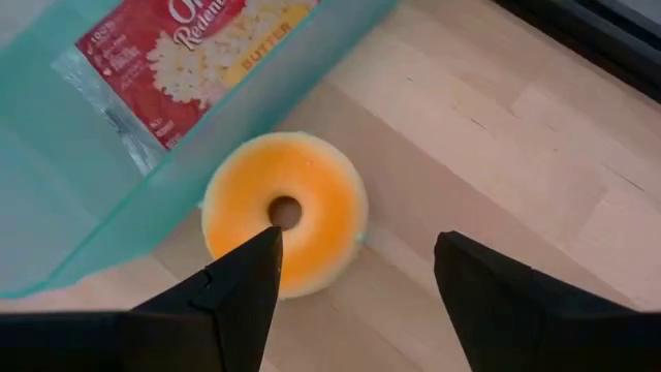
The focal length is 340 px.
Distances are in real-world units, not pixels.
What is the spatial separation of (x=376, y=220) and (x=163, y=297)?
137 millimetres

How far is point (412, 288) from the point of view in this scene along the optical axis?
0.591ft

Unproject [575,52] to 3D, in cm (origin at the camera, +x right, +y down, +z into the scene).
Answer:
(14.4, -7.6, 19.3)

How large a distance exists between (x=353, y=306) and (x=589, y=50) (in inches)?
7.70

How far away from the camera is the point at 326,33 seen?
0.157 meters

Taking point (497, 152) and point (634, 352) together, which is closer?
point (634, 352)

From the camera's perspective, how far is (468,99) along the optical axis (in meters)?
0.193

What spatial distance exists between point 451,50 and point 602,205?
119mm

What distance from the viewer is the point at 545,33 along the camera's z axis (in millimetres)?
195

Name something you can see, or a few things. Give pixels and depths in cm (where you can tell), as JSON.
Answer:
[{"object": "donut", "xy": [284, 211], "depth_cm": 17.3}, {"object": "teal tray", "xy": [123, 196]}, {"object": "popcorn packet", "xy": [177, 62], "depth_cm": 19.2}]

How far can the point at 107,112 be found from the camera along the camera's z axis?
199mm

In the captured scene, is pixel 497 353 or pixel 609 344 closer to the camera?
pixel 609 344

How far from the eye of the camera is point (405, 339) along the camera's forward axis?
0.177 metres

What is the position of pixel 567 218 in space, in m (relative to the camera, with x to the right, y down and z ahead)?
(0.130, 0.019, 0.180)

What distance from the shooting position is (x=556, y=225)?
18.0cm

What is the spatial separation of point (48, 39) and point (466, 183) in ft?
0.892

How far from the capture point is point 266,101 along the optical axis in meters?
0.164

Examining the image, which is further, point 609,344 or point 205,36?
point 205,36
